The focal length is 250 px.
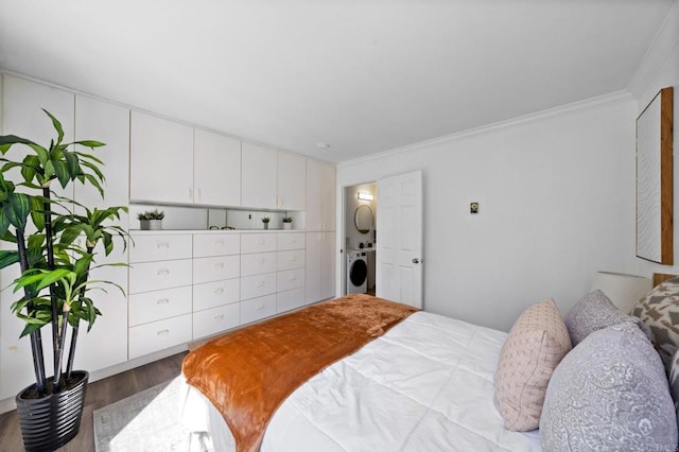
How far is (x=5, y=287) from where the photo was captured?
1.79 metres

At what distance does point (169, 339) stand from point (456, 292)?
10.3 ft

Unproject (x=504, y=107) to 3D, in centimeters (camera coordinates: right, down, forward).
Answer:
(152, -109, 233)

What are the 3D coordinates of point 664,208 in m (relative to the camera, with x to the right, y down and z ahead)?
(1.91, -0.10, 1.48)

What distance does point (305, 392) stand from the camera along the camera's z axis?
42.5 inches

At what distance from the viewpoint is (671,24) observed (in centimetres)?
134

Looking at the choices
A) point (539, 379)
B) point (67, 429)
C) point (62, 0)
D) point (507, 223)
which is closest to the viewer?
point (539, 379)

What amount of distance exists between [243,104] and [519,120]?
2.69 meters

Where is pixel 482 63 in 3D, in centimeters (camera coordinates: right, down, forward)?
(97, -110, 171)

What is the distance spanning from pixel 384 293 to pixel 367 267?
1.41 meters

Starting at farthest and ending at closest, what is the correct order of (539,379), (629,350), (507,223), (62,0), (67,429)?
1. (507,223)
2. (67,429)
3. (62,0)
4. (539,379)
5. (629,350)

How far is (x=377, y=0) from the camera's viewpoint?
124cm

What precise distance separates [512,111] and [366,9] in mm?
1887

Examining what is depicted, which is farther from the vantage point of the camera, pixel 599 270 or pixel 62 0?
pixel 599 270

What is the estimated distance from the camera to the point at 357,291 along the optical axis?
179 inches

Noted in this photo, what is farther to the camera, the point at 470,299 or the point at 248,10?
the point at 470,299

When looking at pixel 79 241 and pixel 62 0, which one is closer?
pixel 62 0

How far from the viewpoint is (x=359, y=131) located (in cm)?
289

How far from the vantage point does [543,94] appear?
2.10 m

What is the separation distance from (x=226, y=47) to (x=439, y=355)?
2207 mm

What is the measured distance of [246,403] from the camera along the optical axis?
1.07m

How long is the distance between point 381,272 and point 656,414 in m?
3.04

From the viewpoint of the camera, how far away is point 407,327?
175 cm
